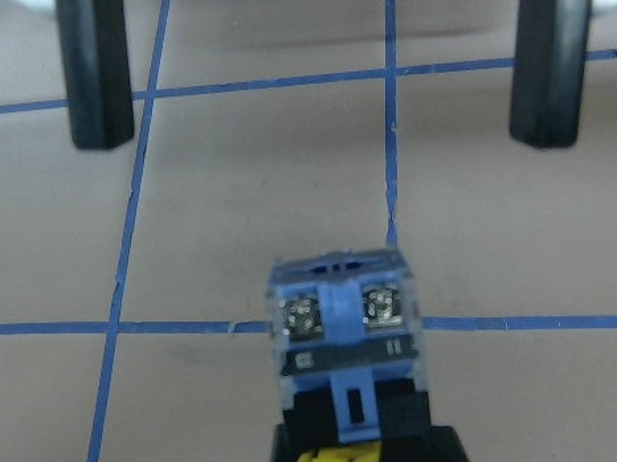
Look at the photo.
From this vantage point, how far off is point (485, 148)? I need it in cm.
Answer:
49.0 cm
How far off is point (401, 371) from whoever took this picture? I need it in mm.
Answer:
129 mm
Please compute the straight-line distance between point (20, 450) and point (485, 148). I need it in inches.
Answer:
17.1 in
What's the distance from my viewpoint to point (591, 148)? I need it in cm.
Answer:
47.5 cm
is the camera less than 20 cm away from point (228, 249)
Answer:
no
